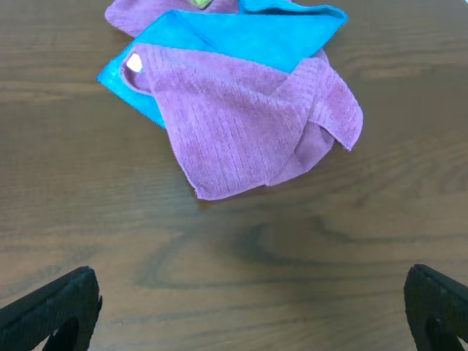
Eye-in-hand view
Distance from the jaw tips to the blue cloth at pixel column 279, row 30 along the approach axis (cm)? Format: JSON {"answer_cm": 35.4}
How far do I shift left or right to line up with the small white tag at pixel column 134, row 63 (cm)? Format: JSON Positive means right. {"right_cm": -13.3}
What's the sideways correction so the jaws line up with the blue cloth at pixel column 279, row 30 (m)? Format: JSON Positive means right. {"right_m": 0.038}
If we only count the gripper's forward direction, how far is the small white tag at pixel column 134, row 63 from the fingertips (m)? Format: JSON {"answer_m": 0.313}
